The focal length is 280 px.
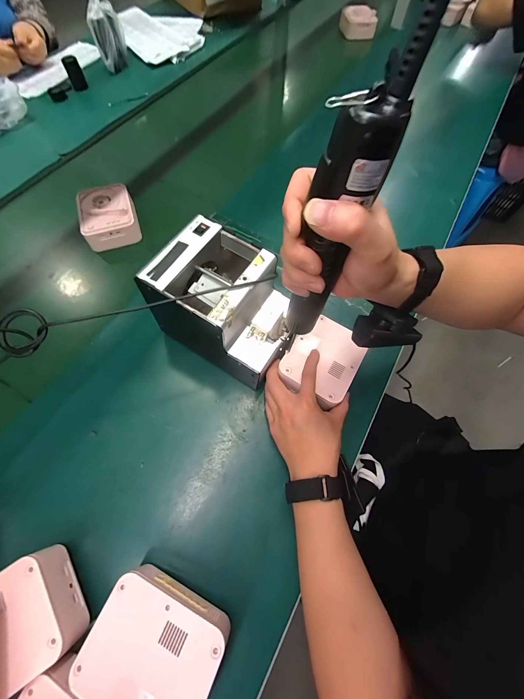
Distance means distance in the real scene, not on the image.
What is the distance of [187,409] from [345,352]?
0.250m

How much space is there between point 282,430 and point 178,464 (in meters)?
0.156

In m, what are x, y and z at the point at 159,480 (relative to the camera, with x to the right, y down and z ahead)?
(-0.139, 0.177, 0.367)

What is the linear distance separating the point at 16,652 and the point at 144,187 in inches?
31.83

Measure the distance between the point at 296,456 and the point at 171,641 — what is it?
8.38 inches

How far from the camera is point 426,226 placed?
68.1 centimetres

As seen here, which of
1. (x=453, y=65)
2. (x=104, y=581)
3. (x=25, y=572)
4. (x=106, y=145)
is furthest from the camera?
(x=453, y=65)

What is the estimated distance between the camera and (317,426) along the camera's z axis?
0.330m

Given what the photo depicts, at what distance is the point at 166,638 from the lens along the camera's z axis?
0.262 m

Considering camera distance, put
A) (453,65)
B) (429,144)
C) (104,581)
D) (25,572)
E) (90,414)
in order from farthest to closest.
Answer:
(453,65)
(429,144)
(90,414)
(104,581)
(25,572)

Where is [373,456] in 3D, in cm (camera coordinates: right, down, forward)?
(19.4, 18.9, 47.8)

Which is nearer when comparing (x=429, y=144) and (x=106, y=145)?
(x=106, y=145)

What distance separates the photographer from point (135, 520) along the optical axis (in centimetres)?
34.4

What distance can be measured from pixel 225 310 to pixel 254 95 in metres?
0.881

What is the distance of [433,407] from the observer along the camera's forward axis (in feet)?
4.184

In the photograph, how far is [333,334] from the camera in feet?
1.378

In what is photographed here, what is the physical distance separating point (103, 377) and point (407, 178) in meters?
0.774

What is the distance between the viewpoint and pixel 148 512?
0.349 meters

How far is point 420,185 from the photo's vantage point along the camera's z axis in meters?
0.657

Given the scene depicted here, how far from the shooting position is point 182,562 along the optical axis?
1.090 ft

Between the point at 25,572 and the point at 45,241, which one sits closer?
the point at 25,572

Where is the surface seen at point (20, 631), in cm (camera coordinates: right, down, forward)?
(-23.3, 27.2, 25.8)

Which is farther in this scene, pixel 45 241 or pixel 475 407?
pixel 475 407
